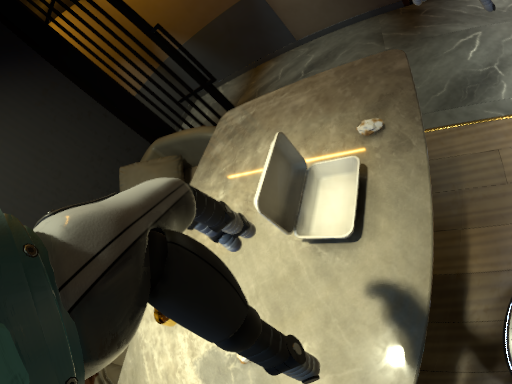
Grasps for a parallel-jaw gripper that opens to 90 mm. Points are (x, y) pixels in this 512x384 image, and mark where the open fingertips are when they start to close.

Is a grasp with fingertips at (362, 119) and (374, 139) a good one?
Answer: Yes

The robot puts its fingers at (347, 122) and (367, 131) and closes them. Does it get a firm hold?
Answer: No

